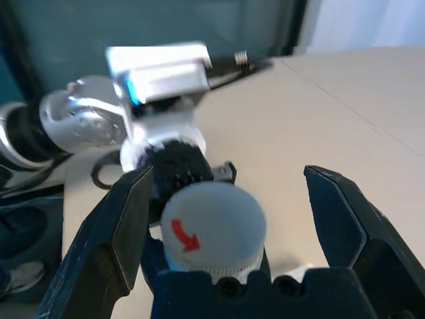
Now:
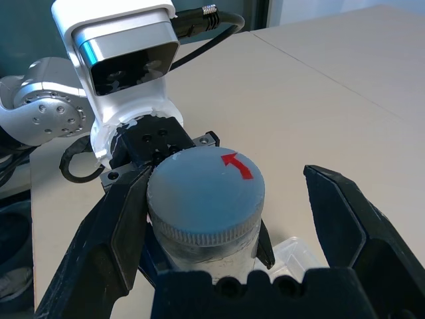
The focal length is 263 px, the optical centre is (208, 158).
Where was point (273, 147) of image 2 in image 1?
[292, 174]
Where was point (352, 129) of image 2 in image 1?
[373, 163]
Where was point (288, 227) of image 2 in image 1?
[300, 253]
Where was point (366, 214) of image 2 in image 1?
on the gripper
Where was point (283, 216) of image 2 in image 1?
[296, 242]
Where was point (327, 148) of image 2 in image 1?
hidden
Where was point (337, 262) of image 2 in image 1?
on the gripper
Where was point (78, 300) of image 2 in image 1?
on the gripper
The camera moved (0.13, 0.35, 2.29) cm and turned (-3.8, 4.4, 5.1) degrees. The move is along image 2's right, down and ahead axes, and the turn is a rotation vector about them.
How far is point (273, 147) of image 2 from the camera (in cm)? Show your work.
In image 1: (292, 174)
Lens distortion: small
Corrected for the turn = (292, 174) rotated by (3.8, -4.4, -5.1) degrees = (270, 150)
Parallax in x = 270 - 273 = -3 px, too small to triangulate
Estimated depth ~ 42.1 cm
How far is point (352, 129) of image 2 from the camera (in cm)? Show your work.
In image 1: (373, 163)
Lens distortion: small
Corrected for the turn = (373, 163) rotated by (3.8, -4.4, -5.1) degrees = (346, 132)
Parallax in x = 346 - 352 = -6 px, too small to triangulate
Estimated depth ~ 44.9 cm
